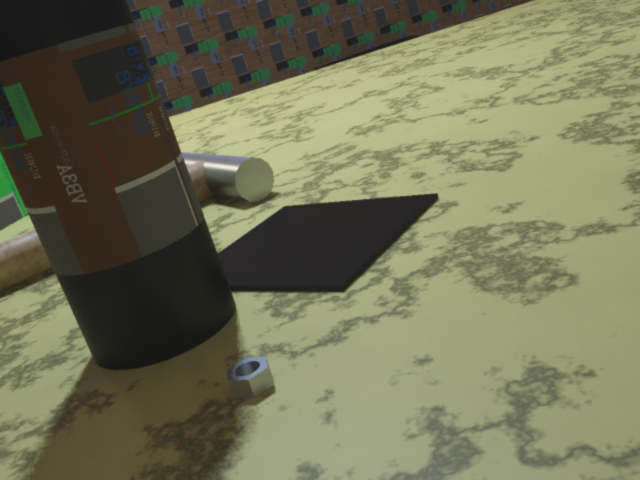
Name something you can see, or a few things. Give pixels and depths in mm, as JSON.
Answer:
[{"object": "nut", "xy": [250, 377], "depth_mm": 217}]

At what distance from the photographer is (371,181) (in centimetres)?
40.3

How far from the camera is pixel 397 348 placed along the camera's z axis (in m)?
0.222

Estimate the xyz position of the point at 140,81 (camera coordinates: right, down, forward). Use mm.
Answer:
(-62, -55, 246)

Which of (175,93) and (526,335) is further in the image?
(175,93)

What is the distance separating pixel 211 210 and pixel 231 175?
0.031 metres

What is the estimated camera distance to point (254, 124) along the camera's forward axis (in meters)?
0.709

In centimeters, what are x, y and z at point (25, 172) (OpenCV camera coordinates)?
(-10.0, -2.3, 24.1)

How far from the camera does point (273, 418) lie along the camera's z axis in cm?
20.5

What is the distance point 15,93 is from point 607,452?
19.9 cm

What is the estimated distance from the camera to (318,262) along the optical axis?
302 mm

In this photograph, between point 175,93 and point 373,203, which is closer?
point 373,203

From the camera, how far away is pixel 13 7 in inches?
8.63

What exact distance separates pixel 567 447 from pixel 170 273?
0.149 meters

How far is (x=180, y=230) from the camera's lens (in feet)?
0.846

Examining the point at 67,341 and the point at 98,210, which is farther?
the point at 67,341

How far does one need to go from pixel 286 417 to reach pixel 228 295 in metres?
0.088

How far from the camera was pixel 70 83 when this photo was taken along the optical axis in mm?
229
